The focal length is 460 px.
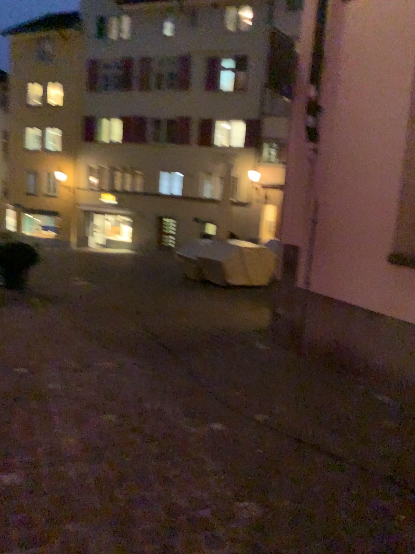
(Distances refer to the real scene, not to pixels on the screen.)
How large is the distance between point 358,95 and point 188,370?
2.72m

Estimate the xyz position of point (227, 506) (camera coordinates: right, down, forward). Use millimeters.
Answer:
(91, 1057, 2061)

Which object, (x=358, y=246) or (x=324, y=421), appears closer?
(x=324, y=421)

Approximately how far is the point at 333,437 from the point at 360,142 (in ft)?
7.62

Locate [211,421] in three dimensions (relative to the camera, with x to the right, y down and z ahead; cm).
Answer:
(3, 97, 295)

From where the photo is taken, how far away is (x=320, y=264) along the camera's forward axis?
4281 mm

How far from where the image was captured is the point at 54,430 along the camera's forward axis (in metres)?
2.69

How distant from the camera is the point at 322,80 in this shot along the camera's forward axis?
4.20 meters

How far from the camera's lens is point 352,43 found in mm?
3924

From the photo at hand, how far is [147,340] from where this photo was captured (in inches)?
187

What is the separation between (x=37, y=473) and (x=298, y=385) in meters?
2.10

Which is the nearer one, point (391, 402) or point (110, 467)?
point (110, 467)

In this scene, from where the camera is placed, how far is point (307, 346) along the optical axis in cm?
428

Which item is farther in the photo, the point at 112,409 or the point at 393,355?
the point at 393,355

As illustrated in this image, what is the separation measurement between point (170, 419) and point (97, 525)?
108 centimetres

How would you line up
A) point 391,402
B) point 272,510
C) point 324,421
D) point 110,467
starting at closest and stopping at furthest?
point 272,510, point 110,467, point 324,421, point 391,402

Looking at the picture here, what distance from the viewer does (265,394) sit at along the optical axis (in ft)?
11.4

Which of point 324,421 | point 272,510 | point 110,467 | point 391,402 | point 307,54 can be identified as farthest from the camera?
point 307,54

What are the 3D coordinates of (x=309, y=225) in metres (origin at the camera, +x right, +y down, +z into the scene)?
(0.98, -0.44, 4.39)

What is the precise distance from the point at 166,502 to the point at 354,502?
0.87 meters

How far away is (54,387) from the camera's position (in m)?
3.39

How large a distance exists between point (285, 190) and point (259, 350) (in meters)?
1.59

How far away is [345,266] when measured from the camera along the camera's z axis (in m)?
3.95
